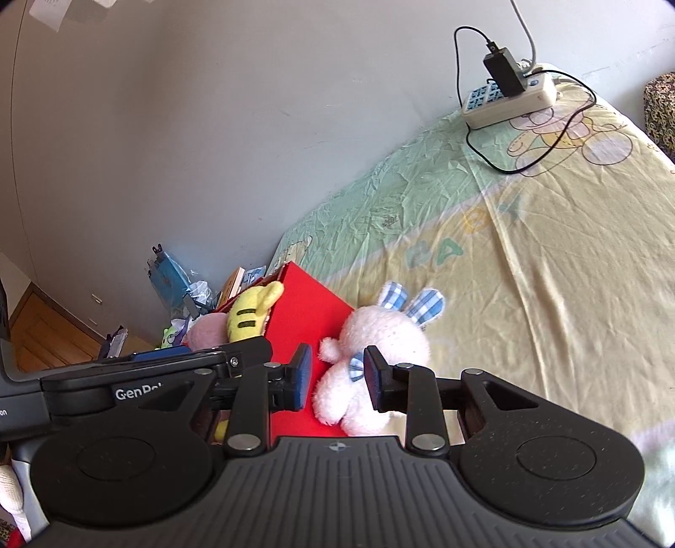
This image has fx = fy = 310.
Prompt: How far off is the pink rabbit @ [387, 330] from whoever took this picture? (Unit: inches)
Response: ~9.7in

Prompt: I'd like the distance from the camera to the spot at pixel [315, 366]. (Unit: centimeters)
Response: ~28.1cm

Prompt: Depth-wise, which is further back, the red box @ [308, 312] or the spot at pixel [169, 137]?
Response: the spot at pixel [169, 137]

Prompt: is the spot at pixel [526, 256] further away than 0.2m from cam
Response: yes

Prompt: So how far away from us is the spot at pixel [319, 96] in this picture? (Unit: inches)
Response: ~22.2in

